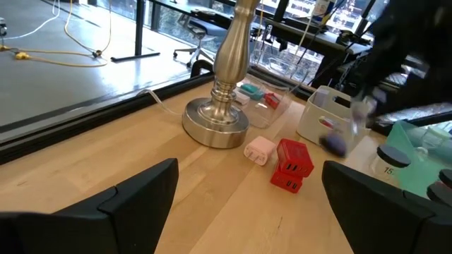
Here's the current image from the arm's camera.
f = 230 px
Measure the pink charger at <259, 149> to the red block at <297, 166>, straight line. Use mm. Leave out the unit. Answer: 76
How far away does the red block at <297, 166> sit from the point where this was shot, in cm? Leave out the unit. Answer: 34.2
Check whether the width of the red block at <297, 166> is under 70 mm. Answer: yes
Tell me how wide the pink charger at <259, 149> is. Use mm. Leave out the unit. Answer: 41
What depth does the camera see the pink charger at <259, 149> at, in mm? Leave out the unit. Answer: 395
